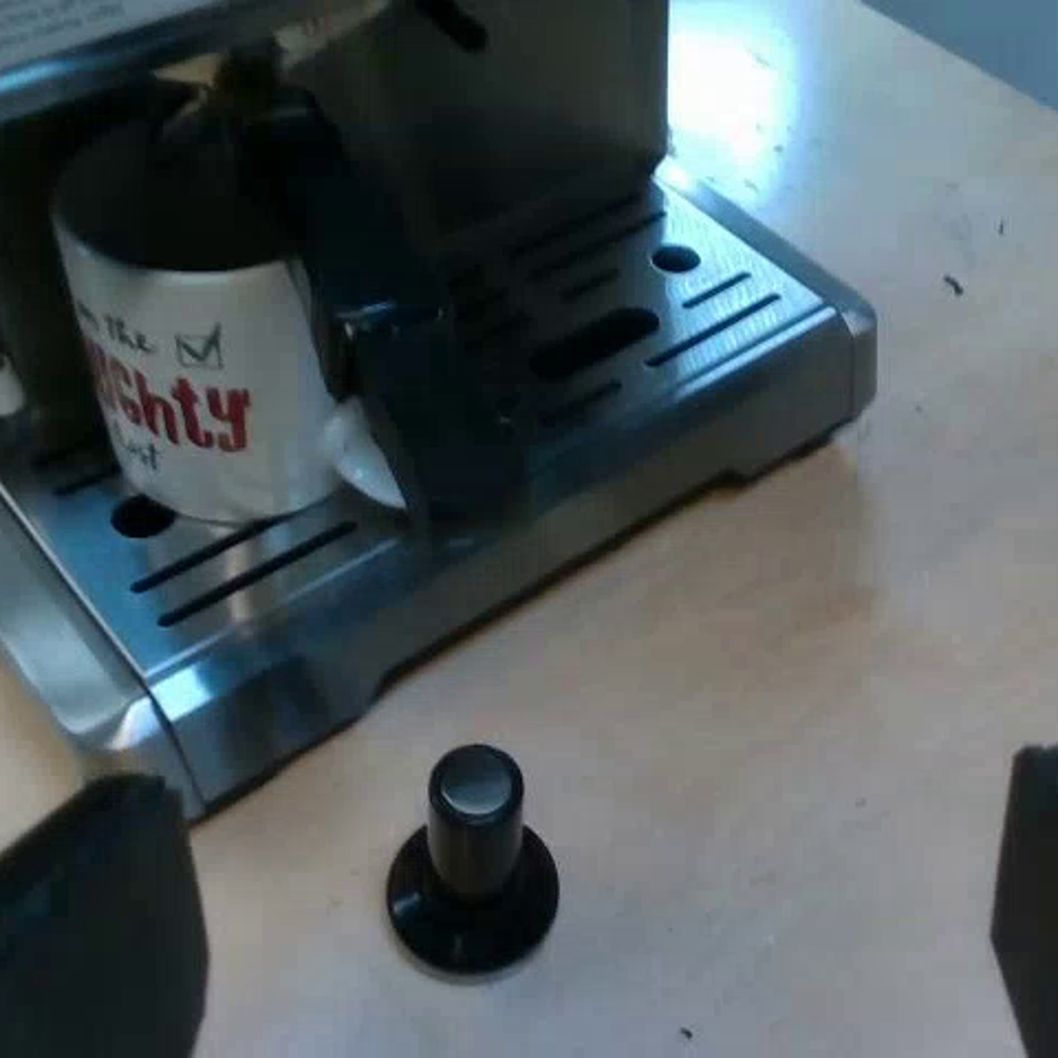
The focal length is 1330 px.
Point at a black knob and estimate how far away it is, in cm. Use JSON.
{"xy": [472, 880], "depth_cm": 35.9}
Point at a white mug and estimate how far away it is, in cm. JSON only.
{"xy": [228, 428], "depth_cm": 37.1}
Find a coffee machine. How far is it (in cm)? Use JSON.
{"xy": [649, 347], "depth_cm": 47.0}
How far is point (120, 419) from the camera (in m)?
0.382
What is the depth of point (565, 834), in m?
0.408
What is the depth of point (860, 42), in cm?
73.2
